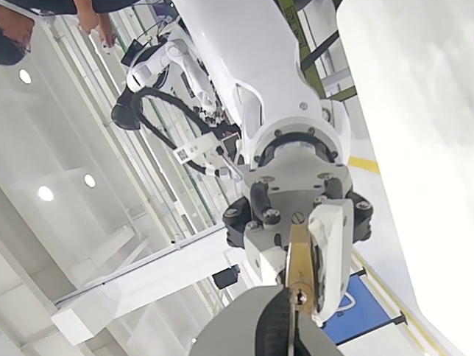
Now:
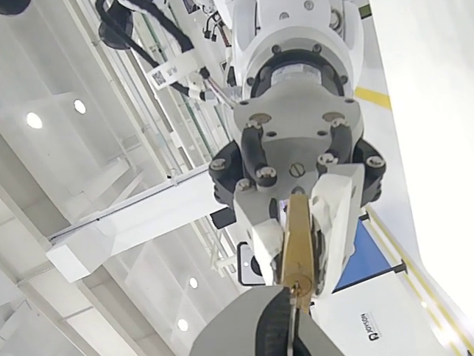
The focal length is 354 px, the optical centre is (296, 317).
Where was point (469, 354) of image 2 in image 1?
out of view
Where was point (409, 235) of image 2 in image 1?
[406, 288]
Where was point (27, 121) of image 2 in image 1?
[39, 194]
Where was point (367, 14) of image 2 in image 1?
[353, 94]
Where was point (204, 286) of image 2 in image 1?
hidden
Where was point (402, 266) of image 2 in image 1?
[402, 317]
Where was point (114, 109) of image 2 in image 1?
[121, 182]
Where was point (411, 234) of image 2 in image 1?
[408, 287]
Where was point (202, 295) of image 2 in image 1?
hidden
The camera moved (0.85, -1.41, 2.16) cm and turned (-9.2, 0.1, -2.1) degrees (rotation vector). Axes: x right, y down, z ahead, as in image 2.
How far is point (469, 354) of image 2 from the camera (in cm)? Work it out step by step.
Match in image 1: out of view, so can't triangulate
Estimated depth ~ 256.7 cm
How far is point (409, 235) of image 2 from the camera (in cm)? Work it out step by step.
Match in image 1: (406, 288)
Lens distortion: small
Corrected for the turn = (406, 288) rotated by (9.2, -0.1, 2.1) degrees = (410, 234)
Shift in x = 410 - 409 = 1 px, too small to triangulate
Estimated depth ~ 317.7 cm
